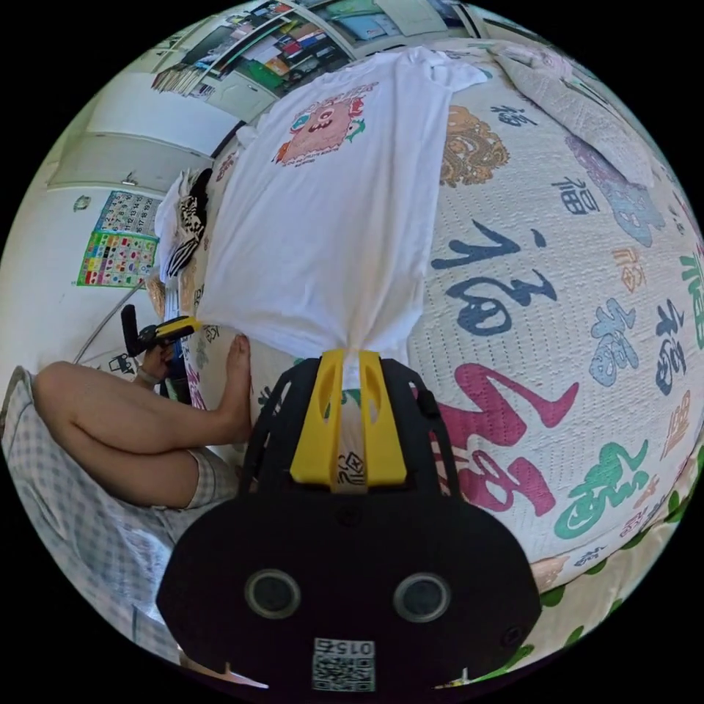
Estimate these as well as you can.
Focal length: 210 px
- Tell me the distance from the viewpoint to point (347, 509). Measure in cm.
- 4.6 cm
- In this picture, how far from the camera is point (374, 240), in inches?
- 8.2 in
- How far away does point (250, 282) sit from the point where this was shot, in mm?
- 326 mm
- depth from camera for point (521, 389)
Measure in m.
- 0.146 m
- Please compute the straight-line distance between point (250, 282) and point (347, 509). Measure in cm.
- 37.1 cm
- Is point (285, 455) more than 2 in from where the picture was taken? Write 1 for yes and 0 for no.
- 1
